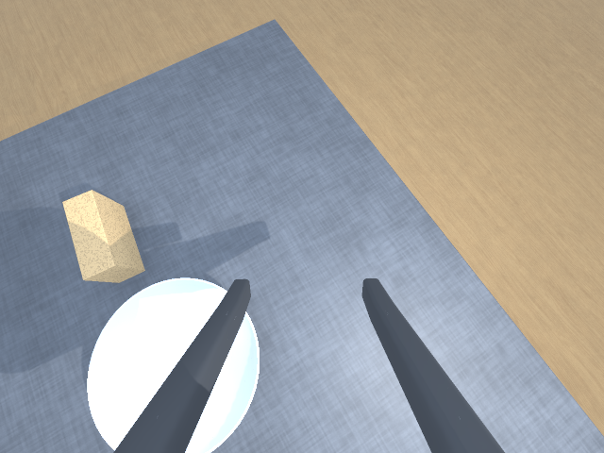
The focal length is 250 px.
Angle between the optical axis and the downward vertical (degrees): 16°
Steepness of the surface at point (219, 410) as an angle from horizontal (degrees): 47°
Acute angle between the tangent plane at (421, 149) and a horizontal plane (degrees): 0°
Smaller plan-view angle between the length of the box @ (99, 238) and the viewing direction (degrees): 28°
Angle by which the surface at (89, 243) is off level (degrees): 0°
